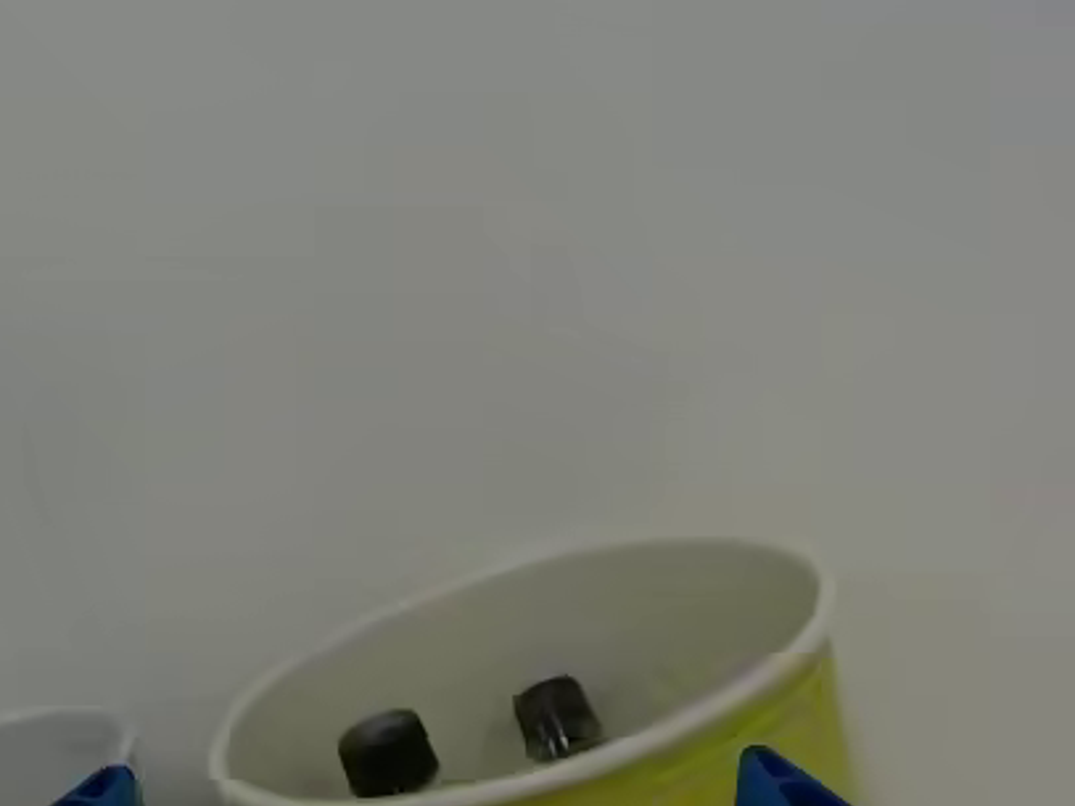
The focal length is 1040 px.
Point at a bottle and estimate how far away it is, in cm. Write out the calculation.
Pixel: (548, 722)
Edge pixels: (522, 729), (590, 707)
Apparent span = √((590 - 522)² + (729 - 707)²) = 71 px
Actual span ≈ 2.8 cm
Distance = focal length · actual span / apparent span = 1040 · 2.8 / 71 = 41.0 cm
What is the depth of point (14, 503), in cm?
45.2
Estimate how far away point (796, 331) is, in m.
0.385
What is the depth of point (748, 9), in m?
0.367
